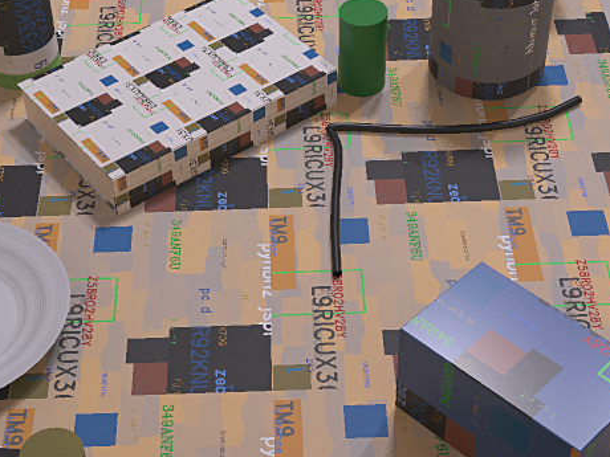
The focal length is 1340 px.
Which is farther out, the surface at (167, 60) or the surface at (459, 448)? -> The surface at (167, 60), I'd say.
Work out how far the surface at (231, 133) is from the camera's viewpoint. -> It's about 96.9 centimeters away.
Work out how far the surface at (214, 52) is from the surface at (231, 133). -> About 8.4 centimeters apart.
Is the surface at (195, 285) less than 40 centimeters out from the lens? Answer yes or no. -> no
